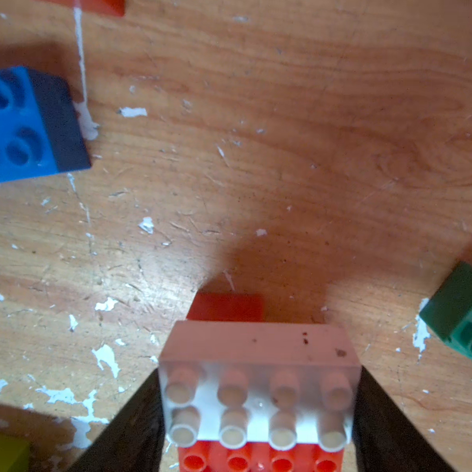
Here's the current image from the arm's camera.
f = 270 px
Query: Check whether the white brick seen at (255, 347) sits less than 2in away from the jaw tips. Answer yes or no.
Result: yes
